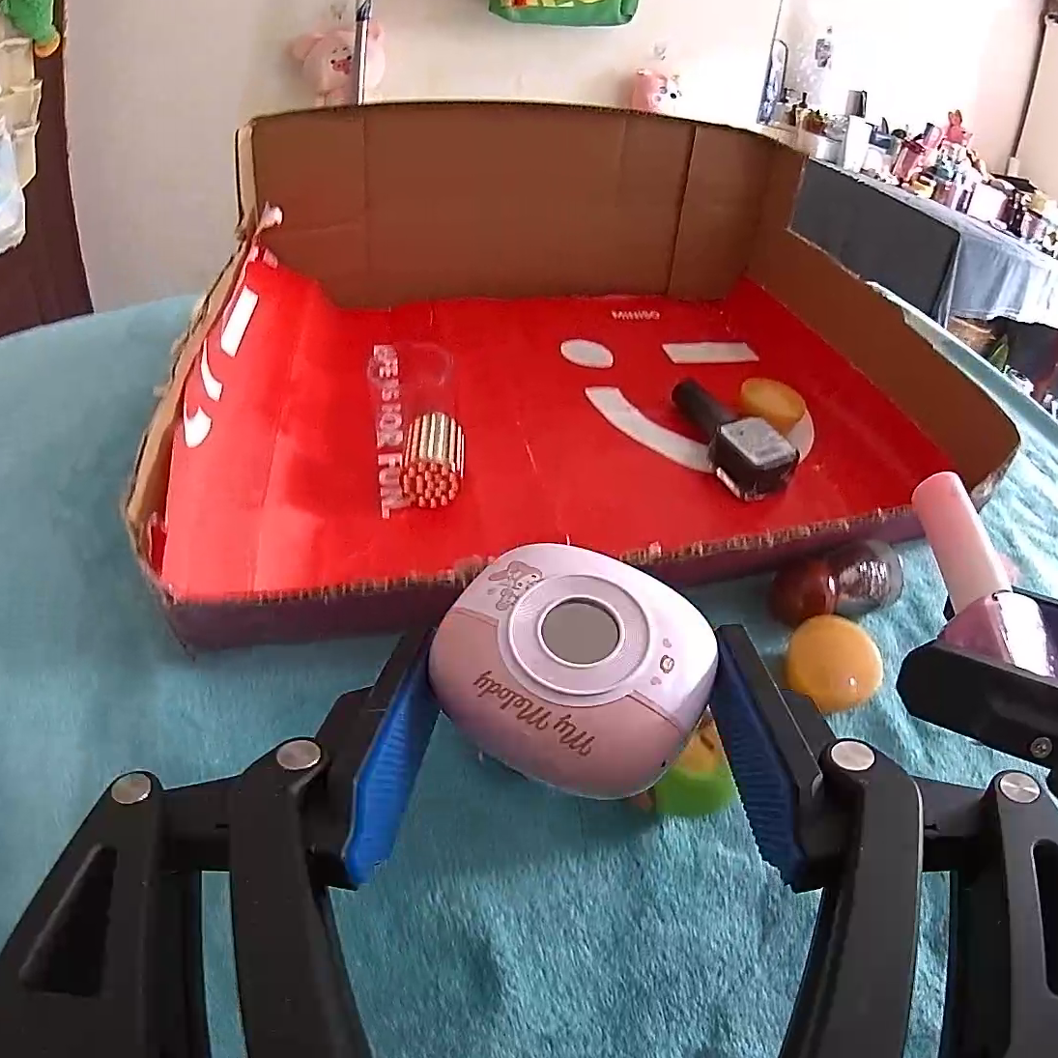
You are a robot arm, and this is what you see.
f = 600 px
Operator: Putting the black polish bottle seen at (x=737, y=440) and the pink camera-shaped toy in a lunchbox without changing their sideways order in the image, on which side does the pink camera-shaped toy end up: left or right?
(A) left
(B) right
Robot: (A)
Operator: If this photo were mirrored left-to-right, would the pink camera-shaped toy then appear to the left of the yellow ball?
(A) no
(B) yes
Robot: (A)
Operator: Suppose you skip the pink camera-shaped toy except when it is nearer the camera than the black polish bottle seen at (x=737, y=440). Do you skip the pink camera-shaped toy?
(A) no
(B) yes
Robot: (A)
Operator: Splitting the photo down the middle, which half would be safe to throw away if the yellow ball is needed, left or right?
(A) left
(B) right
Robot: (A)
